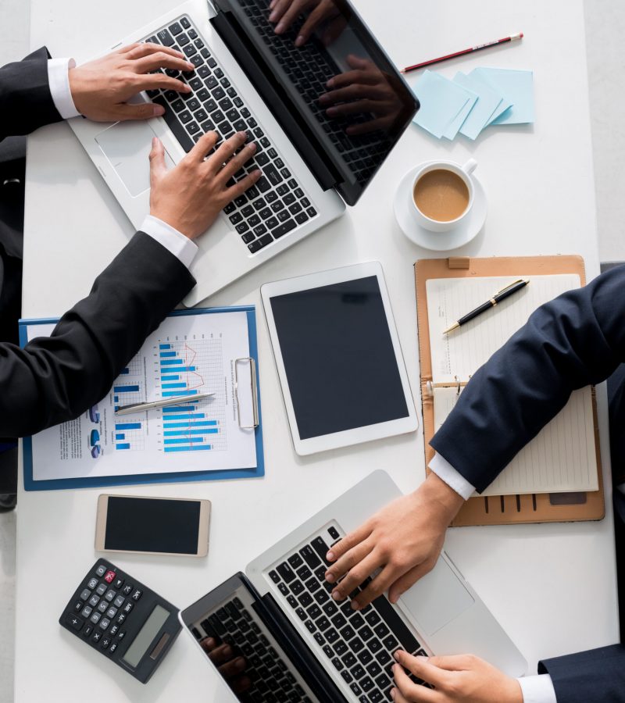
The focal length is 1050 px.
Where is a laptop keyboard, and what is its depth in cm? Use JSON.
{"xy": [226, 119], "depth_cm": 137.8}
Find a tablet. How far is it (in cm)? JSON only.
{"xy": [339, 358], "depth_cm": 136.1}
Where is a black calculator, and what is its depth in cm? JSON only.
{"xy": [123, 619], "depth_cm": 132.6}
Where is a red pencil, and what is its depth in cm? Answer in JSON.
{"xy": [463, 52], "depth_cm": 140.7}
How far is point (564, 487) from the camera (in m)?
1.331
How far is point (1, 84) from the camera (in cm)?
137.5
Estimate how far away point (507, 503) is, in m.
1.340
